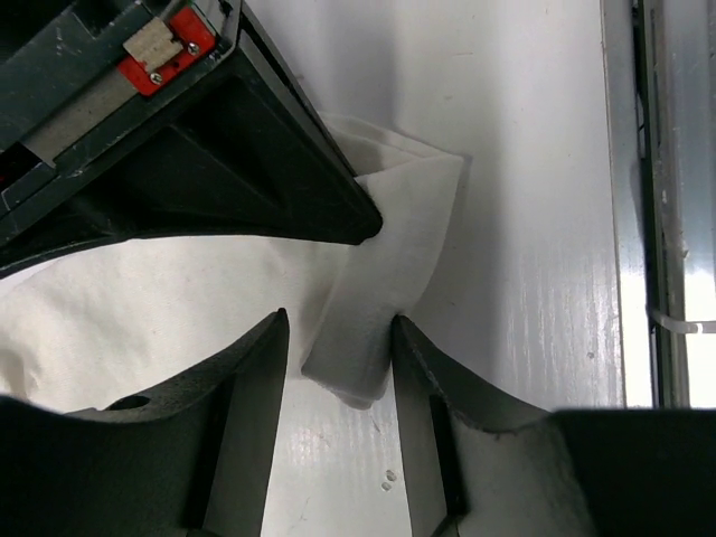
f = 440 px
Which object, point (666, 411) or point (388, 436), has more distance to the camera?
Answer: Point (388, 436).
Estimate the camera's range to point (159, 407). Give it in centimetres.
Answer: 7.0 cm.
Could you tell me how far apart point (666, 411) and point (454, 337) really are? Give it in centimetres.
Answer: 12.7 cm.
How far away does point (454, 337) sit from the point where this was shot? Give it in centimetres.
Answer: 16.0 cm.
